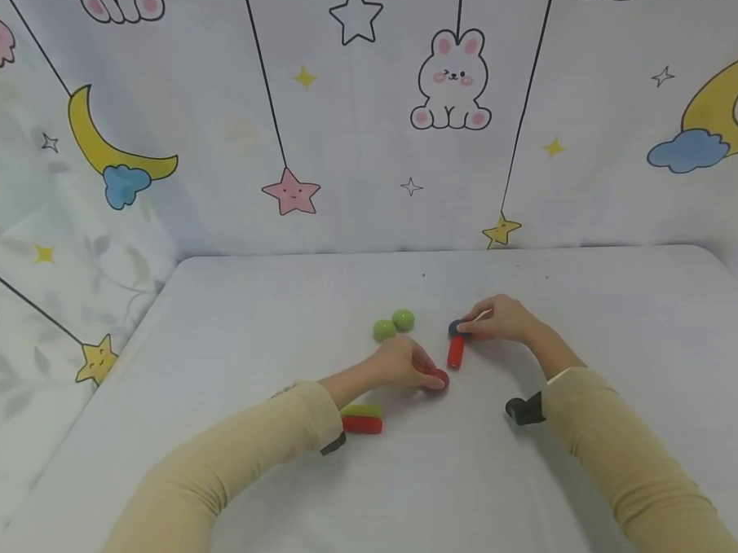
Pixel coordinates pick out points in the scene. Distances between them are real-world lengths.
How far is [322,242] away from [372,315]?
216 mm

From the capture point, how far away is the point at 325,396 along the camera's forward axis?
362mm

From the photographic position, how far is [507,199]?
2.222 feet

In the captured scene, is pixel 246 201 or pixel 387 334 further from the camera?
pixel 246 201

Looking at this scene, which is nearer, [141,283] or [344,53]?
[344,53]

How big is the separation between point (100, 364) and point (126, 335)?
68 mm

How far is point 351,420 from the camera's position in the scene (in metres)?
0.48

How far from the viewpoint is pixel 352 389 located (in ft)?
1.30

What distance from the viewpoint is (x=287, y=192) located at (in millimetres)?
675

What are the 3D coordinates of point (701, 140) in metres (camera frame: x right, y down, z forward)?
(0.497, -0.225, 0.582)

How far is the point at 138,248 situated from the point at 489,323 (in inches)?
23.25

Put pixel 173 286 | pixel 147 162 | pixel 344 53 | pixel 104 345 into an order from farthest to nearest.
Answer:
pixel 173 286 > pixel 147 162 > pixel 104 345 > pixel 344 53

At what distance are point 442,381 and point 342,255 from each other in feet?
1.25

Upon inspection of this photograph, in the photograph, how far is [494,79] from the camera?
0.53 metres

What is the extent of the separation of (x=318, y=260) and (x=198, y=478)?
525 mm

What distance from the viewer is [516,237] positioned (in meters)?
0.74

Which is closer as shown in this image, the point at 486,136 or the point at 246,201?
the point at 486,136

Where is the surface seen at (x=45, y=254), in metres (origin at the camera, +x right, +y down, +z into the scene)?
(-0.397, -0.029, 0.467)

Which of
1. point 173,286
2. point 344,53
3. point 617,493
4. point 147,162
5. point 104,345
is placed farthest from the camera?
point 173,286

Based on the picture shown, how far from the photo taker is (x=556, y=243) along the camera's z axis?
2.448ft

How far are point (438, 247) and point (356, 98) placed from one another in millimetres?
337

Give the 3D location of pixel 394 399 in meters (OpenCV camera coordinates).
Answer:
(0.033, 0.180, 0.501)

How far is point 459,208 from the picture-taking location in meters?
0.69
